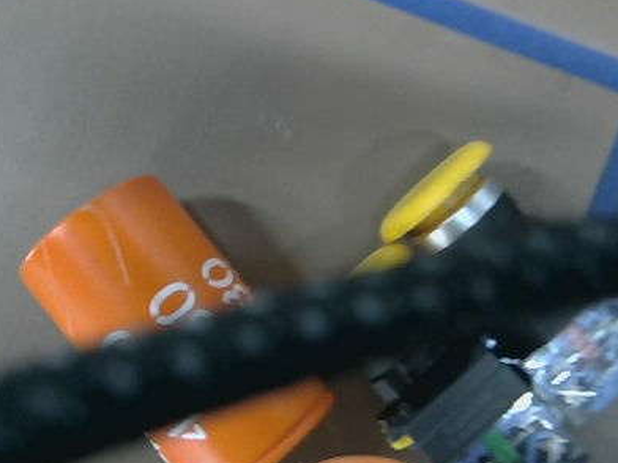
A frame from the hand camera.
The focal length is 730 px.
From where this photo was taken, how far away is point (160,449) in metres? Number only. 0.191
From where this photo was taken, how far away is point (90,126) in metres? Number only. 0.230
From where this photo was taken, how far away is point (580,65) in metres? Number only. 0.229
